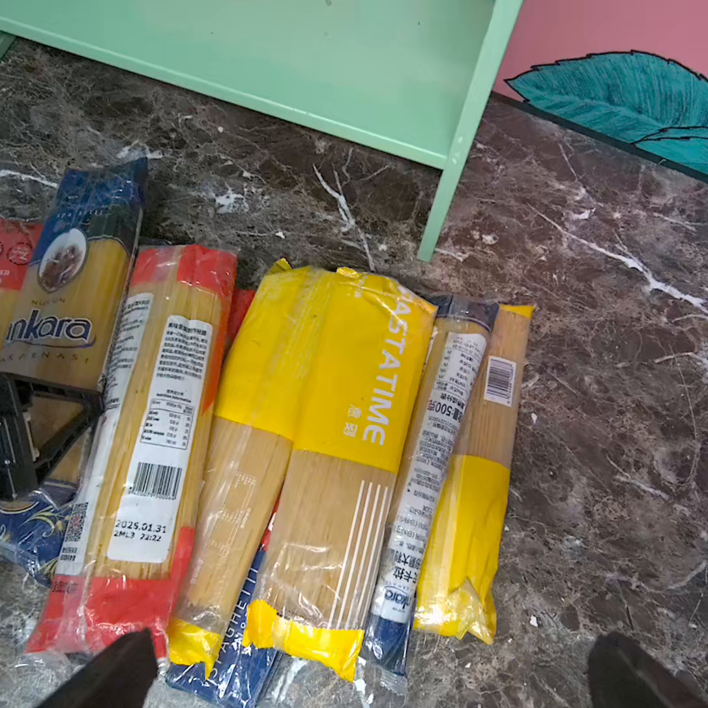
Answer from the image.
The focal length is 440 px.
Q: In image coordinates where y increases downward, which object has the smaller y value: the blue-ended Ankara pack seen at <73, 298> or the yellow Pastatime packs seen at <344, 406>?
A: the blue-ended Ankara pack
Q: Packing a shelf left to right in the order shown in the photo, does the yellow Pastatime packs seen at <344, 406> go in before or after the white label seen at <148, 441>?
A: after
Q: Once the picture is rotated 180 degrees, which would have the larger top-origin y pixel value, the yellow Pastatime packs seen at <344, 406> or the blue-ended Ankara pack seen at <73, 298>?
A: the blue-ended Ankara pack
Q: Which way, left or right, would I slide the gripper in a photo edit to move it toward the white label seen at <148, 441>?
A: left
